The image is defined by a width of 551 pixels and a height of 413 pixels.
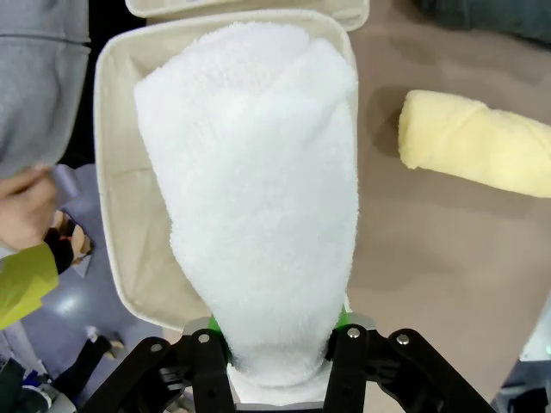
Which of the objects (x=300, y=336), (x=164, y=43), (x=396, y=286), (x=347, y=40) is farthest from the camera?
(x=396, y=286)

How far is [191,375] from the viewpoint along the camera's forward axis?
9.9 cm

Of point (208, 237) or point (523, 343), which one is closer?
point (208, 237)

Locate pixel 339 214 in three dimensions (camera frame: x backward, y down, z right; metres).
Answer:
(-0.090, 0.001, 0.019)

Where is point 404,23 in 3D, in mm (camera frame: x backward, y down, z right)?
(-276, -206, 141)

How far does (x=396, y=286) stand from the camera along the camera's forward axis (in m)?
0.37

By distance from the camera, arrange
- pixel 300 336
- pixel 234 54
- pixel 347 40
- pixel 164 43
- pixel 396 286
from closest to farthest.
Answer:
pixel 234 54 < pixel 300 336 < pixel 347 40 < pixel 164 43 < pixel 396 286

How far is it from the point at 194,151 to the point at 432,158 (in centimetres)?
24.6

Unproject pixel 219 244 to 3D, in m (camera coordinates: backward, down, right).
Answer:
(-0.086, 0.009, -0.016)

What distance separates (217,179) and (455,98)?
0.846 feet

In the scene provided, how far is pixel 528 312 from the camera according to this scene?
12.78 inches

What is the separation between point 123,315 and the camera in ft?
5.69

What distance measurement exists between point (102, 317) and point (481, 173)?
2.21 m

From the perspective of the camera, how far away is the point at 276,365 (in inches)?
4.57

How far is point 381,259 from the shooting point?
36.1 cm

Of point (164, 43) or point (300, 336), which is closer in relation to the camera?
point (300, 336)

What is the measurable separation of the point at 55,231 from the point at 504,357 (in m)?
2.12

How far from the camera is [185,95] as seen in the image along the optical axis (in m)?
0.07

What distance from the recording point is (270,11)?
18.9cm

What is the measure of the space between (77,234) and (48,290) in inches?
18.26

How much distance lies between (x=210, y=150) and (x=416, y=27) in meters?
0.32

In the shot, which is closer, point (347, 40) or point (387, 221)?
point (347, 40)

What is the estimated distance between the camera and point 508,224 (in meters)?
0.31
